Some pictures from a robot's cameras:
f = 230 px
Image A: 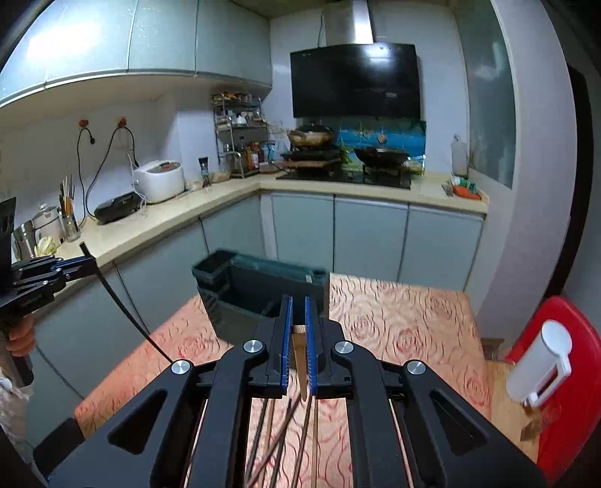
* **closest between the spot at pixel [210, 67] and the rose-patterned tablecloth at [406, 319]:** rose-patterned tablecloth at [406, 319]
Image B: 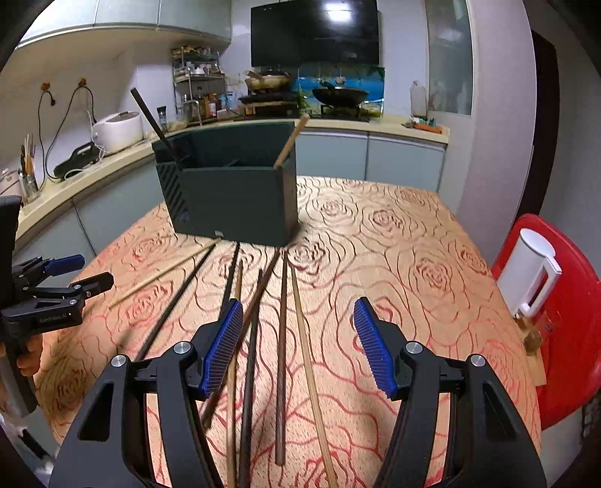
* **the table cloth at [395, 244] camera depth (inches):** 12.7
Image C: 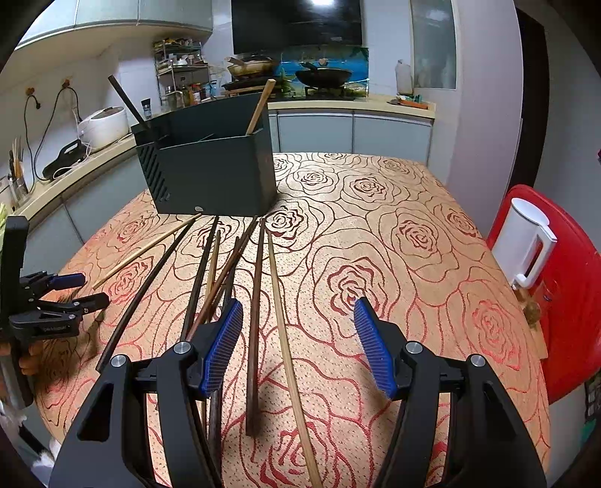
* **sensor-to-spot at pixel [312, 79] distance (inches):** 39.1
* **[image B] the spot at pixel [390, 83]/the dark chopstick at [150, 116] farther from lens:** spot at pixel [390, 83]
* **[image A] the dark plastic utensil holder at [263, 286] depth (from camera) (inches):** 13.4
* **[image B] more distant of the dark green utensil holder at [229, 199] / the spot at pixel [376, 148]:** spot at pixel [376, 148]
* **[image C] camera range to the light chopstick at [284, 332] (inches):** 6.7
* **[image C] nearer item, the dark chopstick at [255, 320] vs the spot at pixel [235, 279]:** dark chopstick at [255, 320]
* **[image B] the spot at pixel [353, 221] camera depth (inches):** 14.9
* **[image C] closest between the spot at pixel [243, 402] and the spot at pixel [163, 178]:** spot at pixel [243, 402]
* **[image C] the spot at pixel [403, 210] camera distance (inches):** 12.2
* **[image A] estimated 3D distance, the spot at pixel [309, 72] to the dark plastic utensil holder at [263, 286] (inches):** 59.8
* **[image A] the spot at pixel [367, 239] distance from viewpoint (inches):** 44.5
